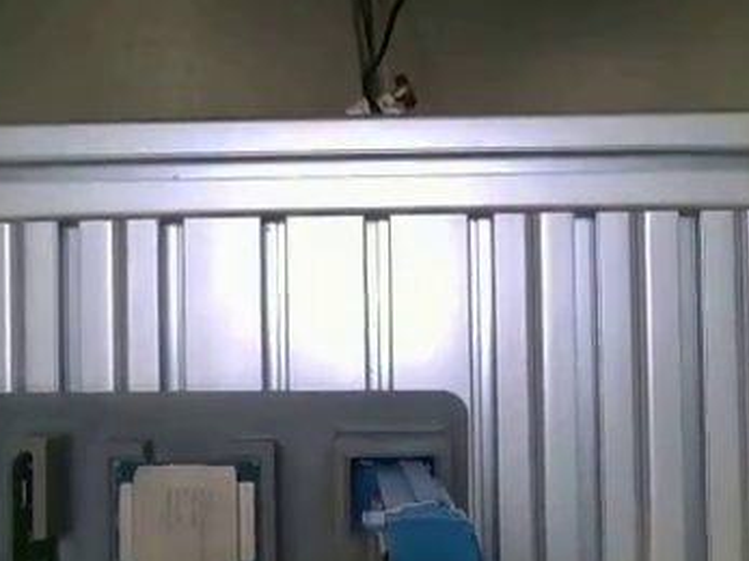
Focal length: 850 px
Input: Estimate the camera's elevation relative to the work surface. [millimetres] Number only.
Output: 322
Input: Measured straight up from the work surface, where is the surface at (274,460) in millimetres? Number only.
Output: 18
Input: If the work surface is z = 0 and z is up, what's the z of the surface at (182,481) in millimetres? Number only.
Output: 24
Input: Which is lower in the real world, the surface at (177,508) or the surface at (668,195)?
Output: surface at (668,195)
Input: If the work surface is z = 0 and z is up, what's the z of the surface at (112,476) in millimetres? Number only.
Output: 19
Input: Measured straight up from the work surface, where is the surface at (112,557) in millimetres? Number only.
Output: 17
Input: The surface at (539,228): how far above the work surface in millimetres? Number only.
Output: 0
